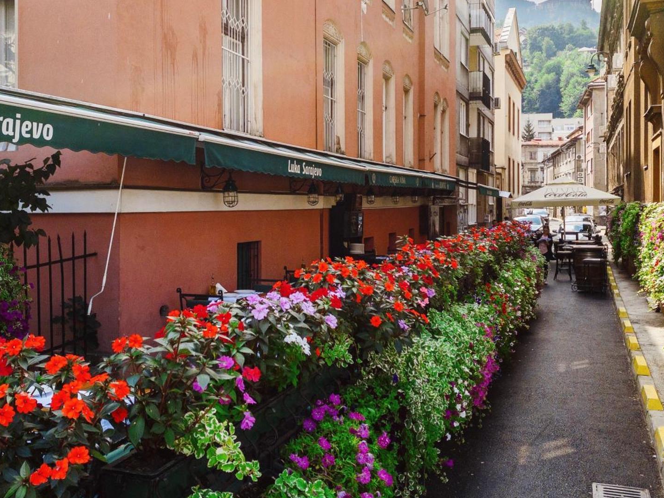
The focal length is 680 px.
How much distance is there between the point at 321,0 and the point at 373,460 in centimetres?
954

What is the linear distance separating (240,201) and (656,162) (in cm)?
1343

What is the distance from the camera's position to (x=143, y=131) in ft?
16.9

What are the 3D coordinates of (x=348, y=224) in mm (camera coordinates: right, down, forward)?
(314, -483, 13214)

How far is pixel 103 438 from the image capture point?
2674 mm

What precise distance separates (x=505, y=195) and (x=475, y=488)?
25921 mm

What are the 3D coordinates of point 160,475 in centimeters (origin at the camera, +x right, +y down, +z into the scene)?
(-72, 95, 286)

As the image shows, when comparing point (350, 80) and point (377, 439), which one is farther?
point (350, 80)

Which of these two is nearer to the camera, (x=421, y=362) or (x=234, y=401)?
(x=234, y=401)

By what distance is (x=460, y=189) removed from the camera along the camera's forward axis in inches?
1036

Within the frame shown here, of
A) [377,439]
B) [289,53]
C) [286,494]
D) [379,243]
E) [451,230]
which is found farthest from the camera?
[451,230]

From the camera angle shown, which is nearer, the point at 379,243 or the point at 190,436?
the point at 190,436

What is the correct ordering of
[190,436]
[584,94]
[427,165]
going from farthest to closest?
[584,94] > [427,165] > [190,436]

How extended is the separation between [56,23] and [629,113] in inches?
955

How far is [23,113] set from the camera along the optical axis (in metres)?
3.92

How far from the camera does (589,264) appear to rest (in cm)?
1797

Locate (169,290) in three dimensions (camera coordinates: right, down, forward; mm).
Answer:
(-1784, 454, 7385)

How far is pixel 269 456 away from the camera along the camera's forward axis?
392 centimetres

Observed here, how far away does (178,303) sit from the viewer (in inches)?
297

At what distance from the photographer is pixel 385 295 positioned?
5.30 metres

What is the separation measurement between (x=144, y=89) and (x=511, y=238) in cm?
912

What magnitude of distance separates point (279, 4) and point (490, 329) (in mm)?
5719

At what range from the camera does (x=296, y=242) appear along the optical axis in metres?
11.1
